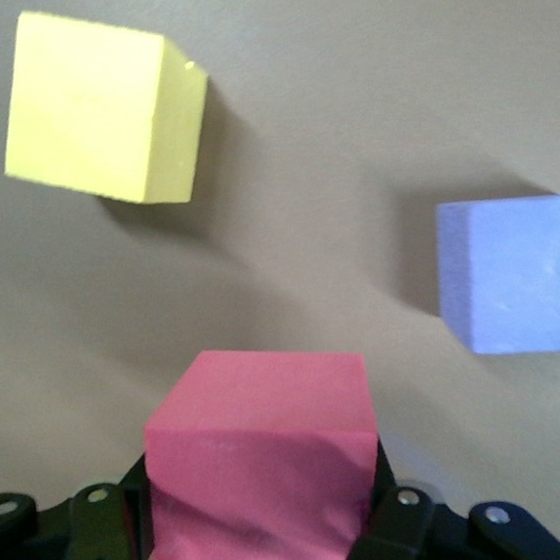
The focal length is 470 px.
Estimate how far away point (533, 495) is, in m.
0.25
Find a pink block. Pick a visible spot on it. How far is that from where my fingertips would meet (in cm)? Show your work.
Where the fingertips would meet: pixel (269, 466), depth ~ 16.4 cm
Pink block: pixel (261, 440), depth ~ 11.6 cm
Forward = object depth - fingertip depth = 11.6 - 16.4 = -4.8 cm
Right of the fingertips ~ 0.1 cm
Down from the fingertips ~ -2.5 cm
Total distance = sqrt(forward**2 + right**2 + down**2) = sqrt((-4.8)**2 + 0.1**2 + (-2.5)**2) = 5.4 cm
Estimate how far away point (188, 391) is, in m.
0.14
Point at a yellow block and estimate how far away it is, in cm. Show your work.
Position in the image: (107, 106)
Opposite edges: (12, 95), (200, 124)
Size in pixels = sqrt((200 - 12)**2 + (124 - 95)**2) = 190 px
Real size ~ 7.9 cm
Distance = focal length * real size / size in pixels = 470 * 7.9 / 190 = 19.5 cm
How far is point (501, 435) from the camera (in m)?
0.25
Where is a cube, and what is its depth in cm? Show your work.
Position in the image: (536, 271)
Opposite edges: (536, 197), (544, 350)
Size in pixels = sqrt((544 - 536)**2 + (350 - 197)**2) = 153 px
Real size ~ 5.8 cm
Distance = focal length * real size / size in pixels = 470 * 5.8 / 153 = 17.8 cm
